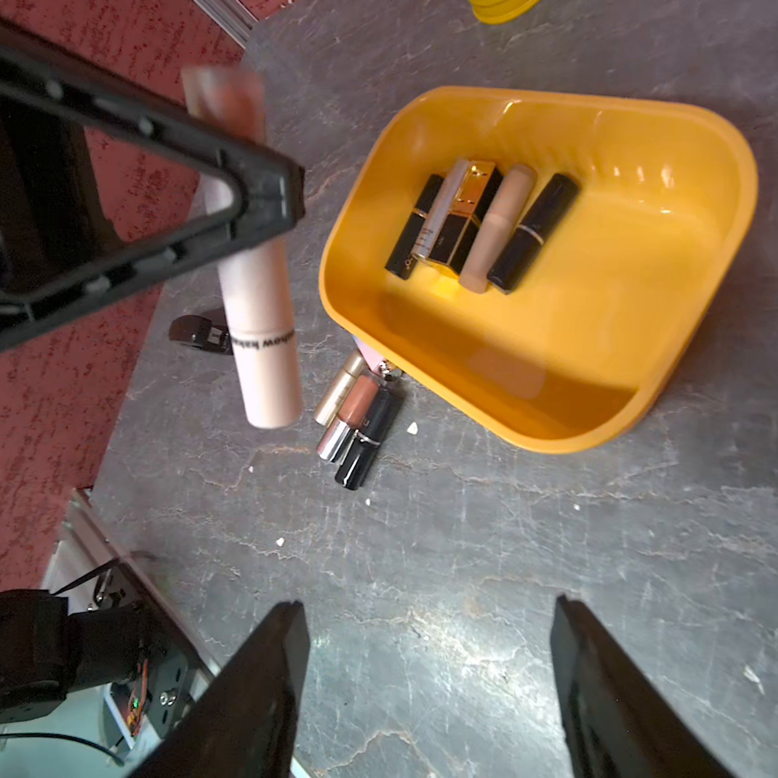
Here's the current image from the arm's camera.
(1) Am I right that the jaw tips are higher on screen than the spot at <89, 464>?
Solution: no
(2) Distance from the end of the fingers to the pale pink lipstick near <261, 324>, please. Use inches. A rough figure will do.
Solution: 3
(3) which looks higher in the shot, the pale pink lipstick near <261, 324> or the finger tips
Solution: the pale pink lipstick near <261, 324>
